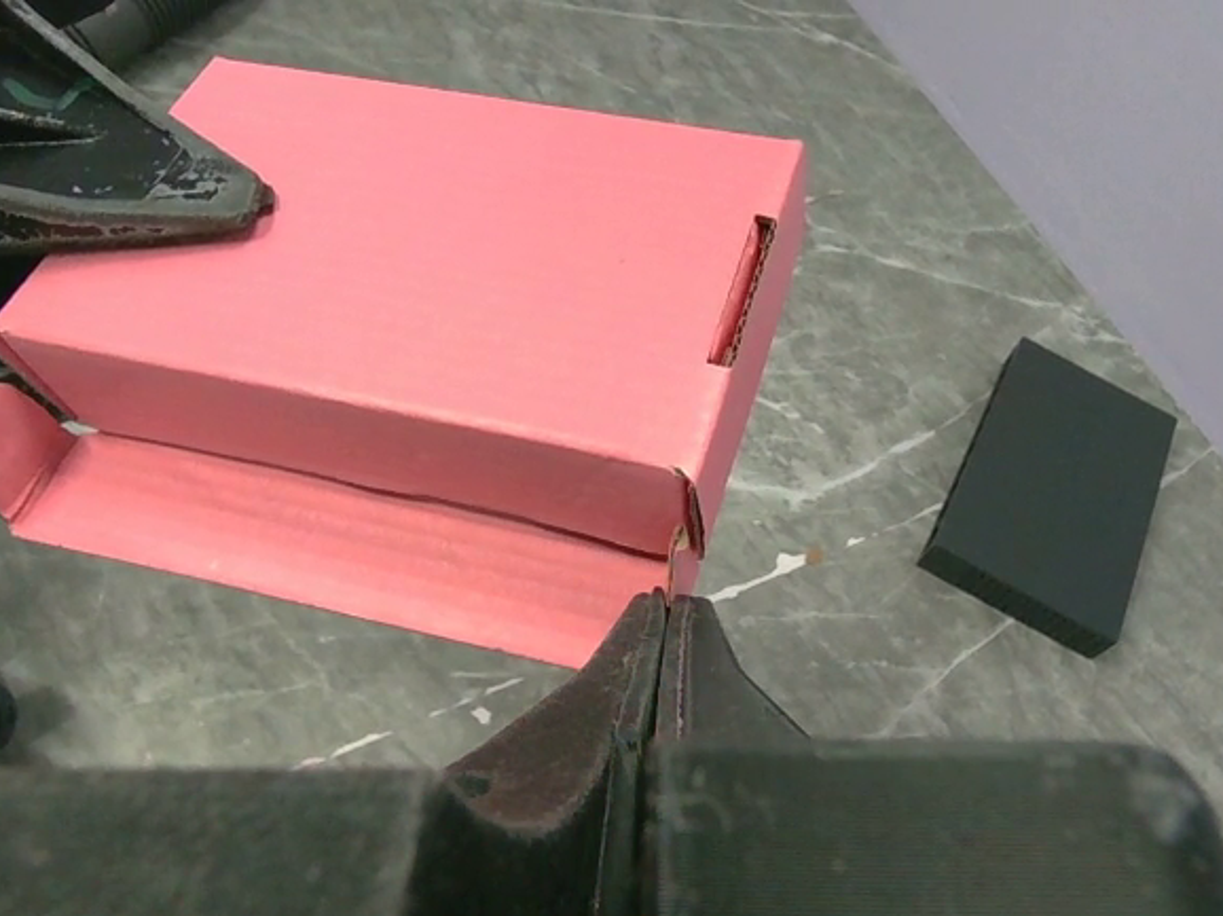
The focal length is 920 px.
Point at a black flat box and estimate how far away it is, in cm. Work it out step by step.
Location: (1050, 493)
Edge pixels: (964, 456), (1146, 537)
Apparent size = √((1146 - 964)² + (537 - 456)²) = 199 px
Actual size ≈ 10.3 cm
Distance = focal length × actual size / apparent size = 920 × 10.3 / 199 = 47.6 cm
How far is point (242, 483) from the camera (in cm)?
17.0
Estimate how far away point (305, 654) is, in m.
0.391
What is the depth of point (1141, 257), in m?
0.562
